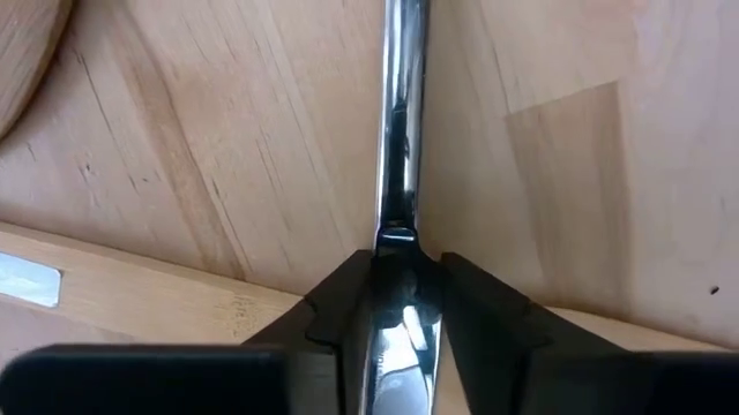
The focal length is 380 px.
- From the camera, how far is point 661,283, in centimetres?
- 10.8 cm.
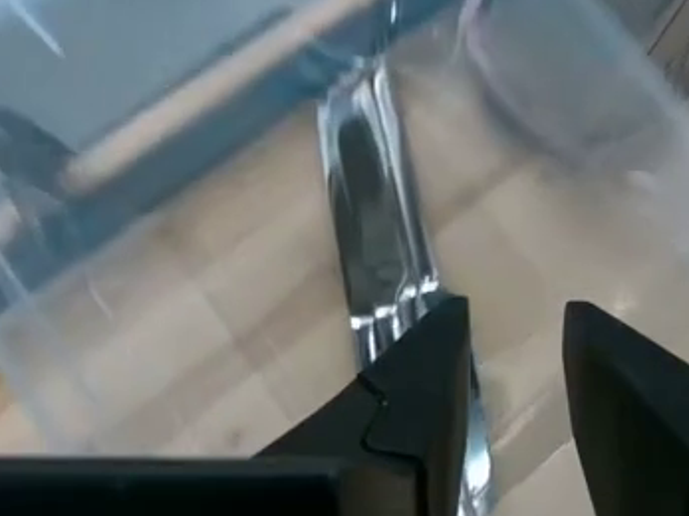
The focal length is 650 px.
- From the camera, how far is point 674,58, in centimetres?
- 21.2 cm.
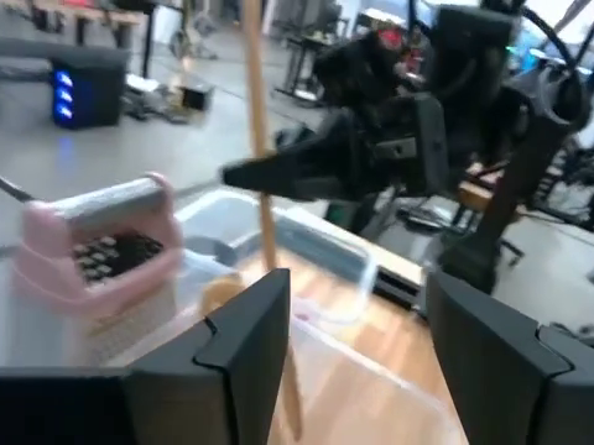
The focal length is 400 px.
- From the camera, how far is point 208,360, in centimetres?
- 6.3 cm.
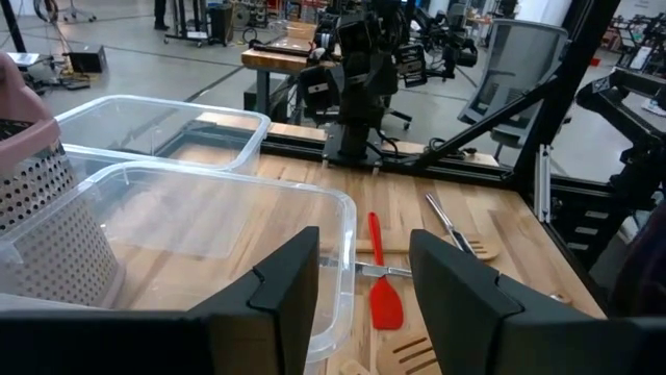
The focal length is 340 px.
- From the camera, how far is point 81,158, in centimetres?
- 35.4 cm.
